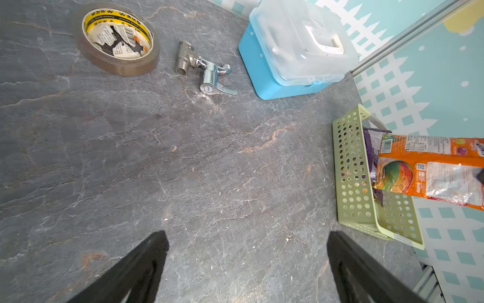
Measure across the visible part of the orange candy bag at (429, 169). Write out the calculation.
Actual size ≈ 12.5 cm
Edges: (428, 198), (431, 136)
Size in the image = √((431 - 428)² + (198 - 136)²) = 62 px
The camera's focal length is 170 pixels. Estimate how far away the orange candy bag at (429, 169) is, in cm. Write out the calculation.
Depth = focal length · actual size / size in the image = 170 · 12.5 / 62 = 34.3 cm
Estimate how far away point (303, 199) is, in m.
0.35
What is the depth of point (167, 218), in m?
0.22
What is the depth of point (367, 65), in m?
0.73
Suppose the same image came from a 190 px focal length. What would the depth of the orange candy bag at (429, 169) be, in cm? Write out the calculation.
Depth = focal length · actual size / size in the image = 190 · 12.5 / 62 = 38.3 cm
